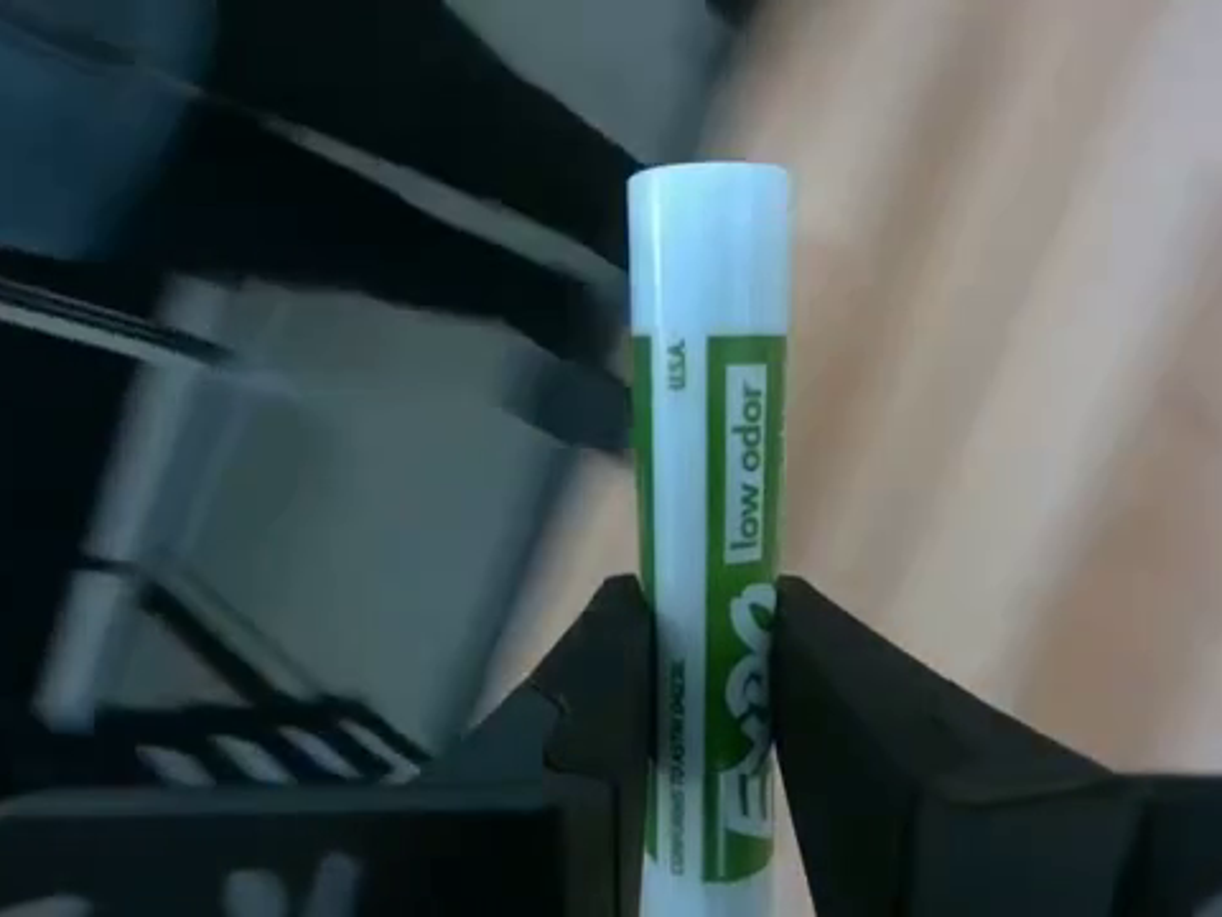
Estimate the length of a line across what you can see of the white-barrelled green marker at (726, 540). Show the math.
Actual size ≈ 1.5 cm
Edges: (642, 540), (777, 540)
Size in pixels = 777 - 642 = 135 px
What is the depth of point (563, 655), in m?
0.08
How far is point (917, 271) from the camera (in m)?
0.23
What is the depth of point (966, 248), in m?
0.22
